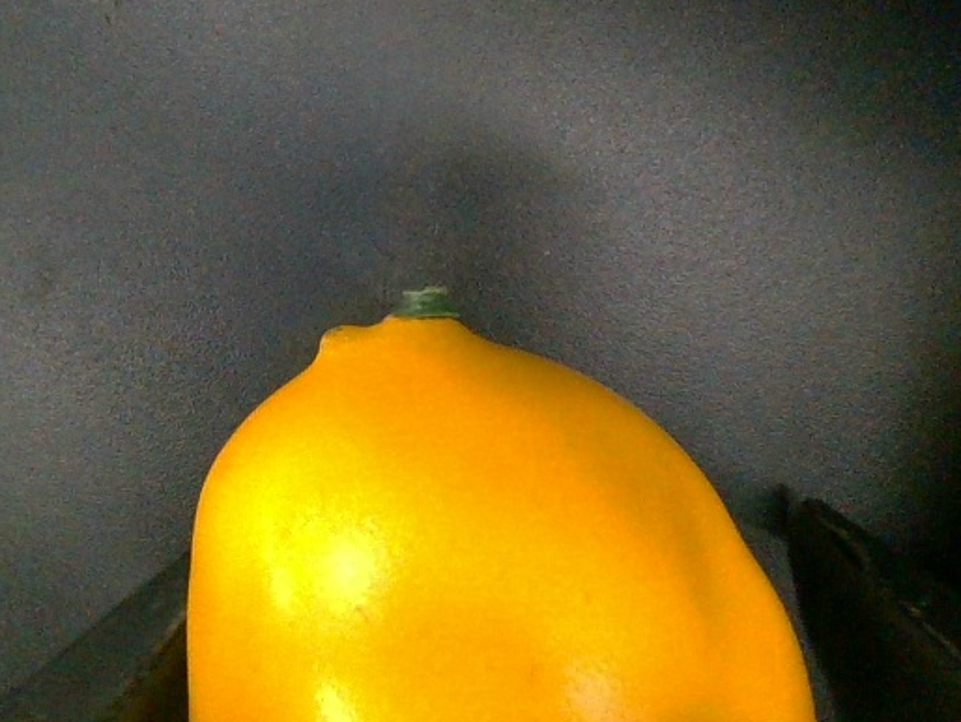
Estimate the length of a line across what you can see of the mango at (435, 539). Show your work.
Actual size ≈ 5.4 cm
Edge pixels: (193, 539), (743, 539)
Apparent size = 743 - 193 = 550 px
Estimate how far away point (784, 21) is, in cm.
9.6
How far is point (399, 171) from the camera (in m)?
0.099
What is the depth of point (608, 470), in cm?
6.7
